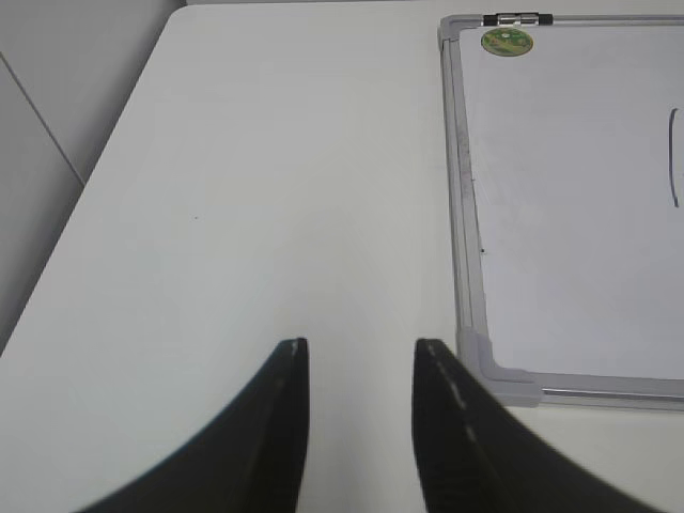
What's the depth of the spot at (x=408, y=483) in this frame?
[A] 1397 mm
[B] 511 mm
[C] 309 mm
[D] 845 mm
[C] 309 mm
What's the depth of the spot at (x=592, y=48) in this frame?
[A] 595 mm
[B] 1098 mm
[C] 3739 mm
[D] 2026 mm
[A] 595 mm
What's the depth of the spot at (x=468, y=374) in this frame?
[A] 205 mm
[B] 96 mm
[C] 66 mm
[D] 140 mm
[B] 96 mm
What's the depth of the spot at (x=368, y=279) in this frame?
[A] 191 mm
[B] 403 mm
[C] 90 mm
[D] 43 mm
[B] 403 mm
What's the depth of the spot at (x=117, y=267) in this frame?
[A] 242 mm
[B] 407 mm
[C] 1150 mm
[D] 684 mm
[B] 407 mm
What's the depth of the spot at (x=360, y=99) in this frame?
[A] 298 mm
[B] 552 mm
[B] 552 mm
